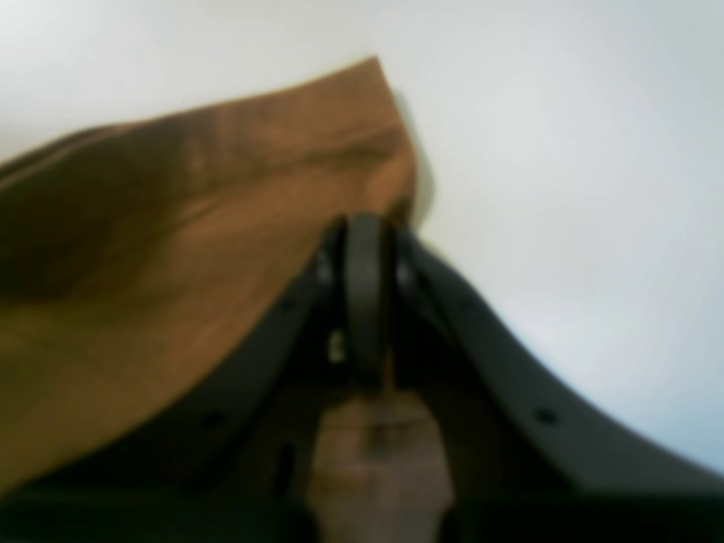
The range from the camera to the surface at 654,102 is 13.0 cm.
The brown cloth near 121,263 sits 13.7 cm from the camera.
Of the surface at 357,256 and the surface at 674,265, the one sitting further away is the surface at 674,265.
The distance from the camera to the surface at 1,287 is 13.4 cm.
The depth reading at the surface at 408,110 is 13.8 cm.
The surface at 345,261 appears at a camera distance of 9.9 cm.
